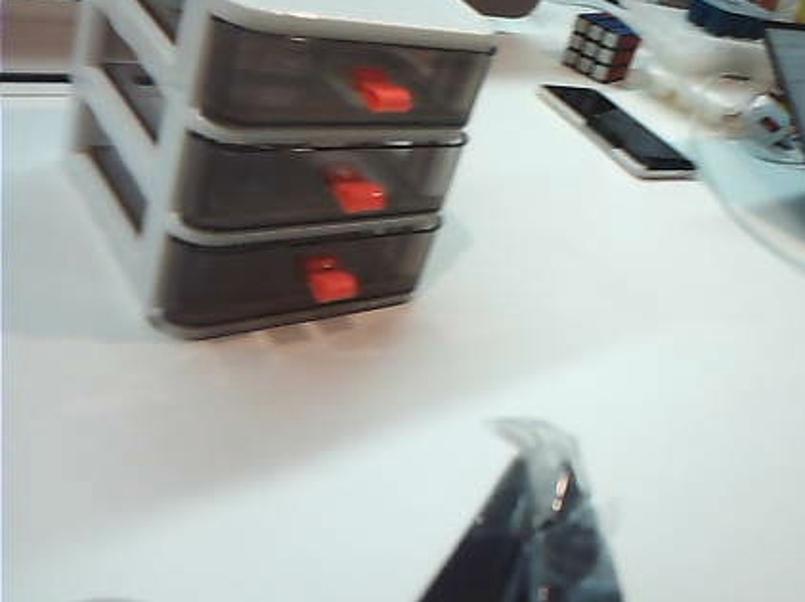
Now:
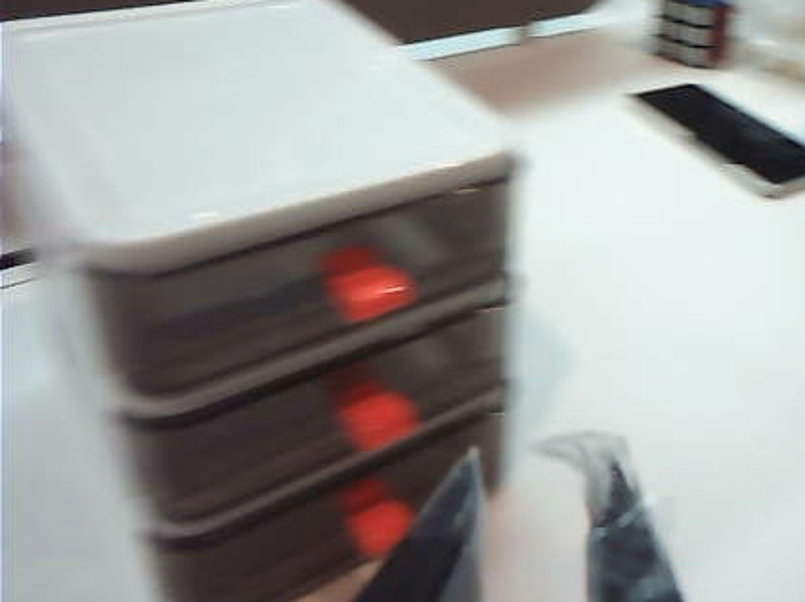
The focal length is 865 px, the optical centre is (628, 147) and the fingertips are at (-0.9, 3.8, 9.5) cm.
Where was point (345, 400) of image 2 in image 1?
[336, 179]
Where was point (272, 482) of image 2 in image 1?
[270, 223]
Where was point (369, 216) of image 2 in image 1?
[394, 46]
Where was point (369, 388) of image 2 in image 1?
[356, 176]
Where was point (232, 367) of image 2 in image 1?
[273, 122]
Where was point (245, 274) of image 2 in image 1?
[306, 57]
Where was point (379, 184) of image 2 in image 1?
[405, 27]
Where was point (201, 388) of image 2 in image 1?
[248, 130]
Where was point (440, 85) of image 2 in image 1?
out of view
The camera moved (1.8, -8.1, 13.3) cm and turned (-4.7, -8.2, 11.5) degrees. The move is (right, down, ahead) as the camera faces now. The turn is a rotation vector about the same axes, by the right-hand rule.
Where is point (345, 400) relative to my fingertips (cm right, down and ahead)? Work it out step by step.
Same point in image 1: (336, 179)
Lens distortion: small
Without the rotation = (336, 179) rotated by (4.7, 8.2, -11.5) degrees = (473, 152)
Shift in y = 152 - 400 = -248 px
Pixels from centre = 152 - 147 = 5 px
Depth = (focal length × move down - pixels from centre × move ahead) / shift = (865 × (-8.1) - 5 × 13.3) / (-248) = (-7006.5 - 66.5) / (-248) = -7073 / (-248) = 28.5 cm
Right of the camera = (x - centre x) × depth / focal length = (345 - 628) × 28.5 / 865 = -9.3 cm
Down from the camera = (y - centre y) × depth / focal length = (400 - 147) × 28.5 / 865 = 8.3 cm
From the fingertips = (right, down, depth) - fingertips = (-9.3, 8.3, 28.5) - (-0.9, 3.8, 9.5) = (-8.4, 4.5, 19.0) cm
Would the fingertips close on that exact spot? no
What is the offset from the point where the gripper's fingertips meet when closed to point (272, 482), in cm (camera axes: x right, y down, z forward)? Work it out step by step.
Same point in image 1: (270, 223)
Lens distortion: small
Without the rotation = (270, 223) rotated by (4.7, 8.2, -11.5) degrees = (423, 205)
Shift in y = 205 - 482 = -277 px
Pixels from centre = 205 - 147 = 58 px
Depth = (focal length × move down - pixels from centre × move ahead) / shift = (865 × (-8.1) - 58 × 13.3) / (-277) = (-7006.5 - 771.4) / (-277) = -7777.9 / (-277) = 28.1 cm
Right of the camera ≈ -11.4 cm
Down from the camera ≈ 10.8 cm
From the fingertips = (right, down, depth) - fingertips = (-11.4, 10.8, 28.1) - (-0.9, 3.8, 9.5) = (-10.5, 7.0, 18.6) cm
Would the fingertips close on that exact spot? no
